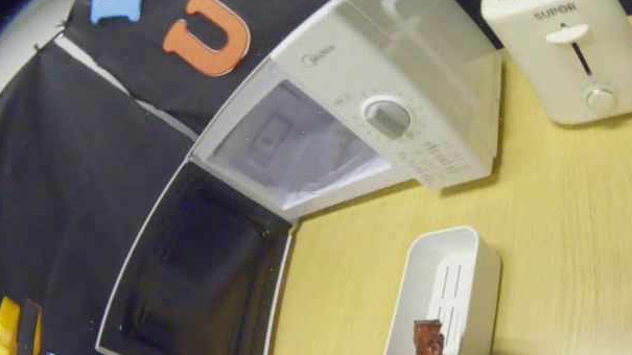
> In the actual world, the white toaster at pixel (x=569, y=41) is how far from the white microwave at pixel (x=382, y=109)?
approx. 0.181 m
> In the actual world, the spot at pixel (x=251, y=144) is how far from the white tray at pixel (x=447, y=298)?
approx. 0.357 m
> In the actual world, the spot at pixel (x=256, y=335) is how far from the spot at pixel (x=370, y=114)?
approx. 0.388 m
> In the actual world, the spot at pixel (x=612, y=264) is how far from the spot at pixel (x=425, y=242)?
approx. 0.164 m
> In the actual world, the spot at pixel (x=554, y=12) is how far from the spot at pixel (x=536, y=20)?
approx. 0.019 m
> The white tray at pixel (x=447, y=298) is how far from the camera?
approx. 0.257 m
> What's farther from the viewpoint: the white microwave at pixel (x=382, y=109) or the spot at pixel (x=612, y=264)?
the white microwave at pixel (x=382, y=109)
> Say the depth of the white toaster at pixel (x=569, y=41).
approx. 0.206 m
